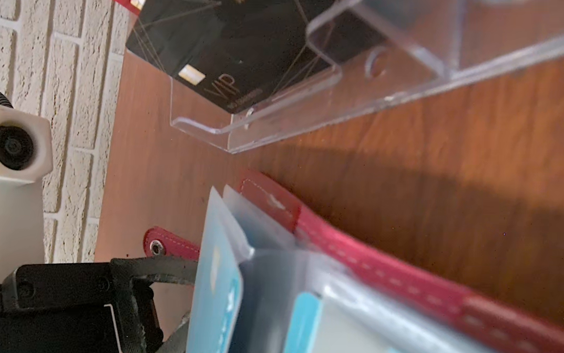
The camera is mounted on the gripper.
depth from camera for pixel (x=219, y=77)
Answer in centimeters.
about 13.5 centimetres
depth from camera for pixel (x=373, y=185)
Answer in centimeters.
about 9.5 centimetres
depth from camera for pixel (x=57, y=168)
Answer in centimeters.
about 52.5 centimetres
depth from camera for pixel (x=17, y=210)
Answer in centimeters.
about 14.5 centimetres
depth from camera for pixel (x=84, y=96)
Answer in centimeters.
about 54.5 centimetres
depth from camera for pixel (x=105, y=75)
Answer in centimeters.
about 56.2 centimetres
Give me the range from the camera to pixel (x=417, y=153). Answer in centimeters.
about 8.7 centimetres
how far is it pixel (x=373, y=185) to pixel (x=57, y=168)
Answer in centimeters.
about 58.2 centimetres
